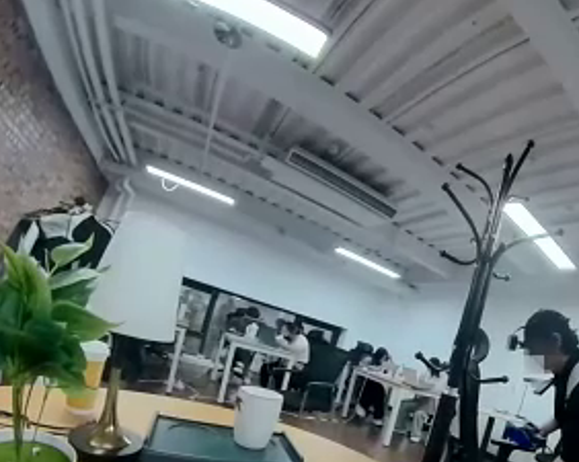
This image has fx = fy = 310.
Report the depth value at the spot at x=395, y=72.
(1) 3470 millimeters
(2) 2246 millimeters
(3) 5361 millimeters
(2) 2246 millimeters
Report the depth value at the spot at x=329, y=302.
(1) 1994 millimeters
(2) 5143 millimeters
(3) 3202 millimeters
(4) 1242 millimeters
(2) 5143 millimeters
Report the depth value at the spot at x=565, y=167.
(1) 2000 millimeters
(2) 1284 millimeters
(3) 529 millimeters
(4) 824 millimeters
(1) 2000 millimeters
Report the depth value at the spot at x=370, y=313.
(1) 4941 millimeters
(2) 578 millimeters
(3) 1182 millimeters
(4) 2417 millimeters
(1) 4941 millimeters
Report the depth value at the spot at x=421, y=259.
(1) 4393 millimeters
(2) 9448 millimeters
(1) 4393 millimeters
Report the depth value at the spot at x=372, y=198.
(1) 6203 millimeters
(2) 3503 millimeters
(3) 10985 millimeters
(2) 3503 millimeters
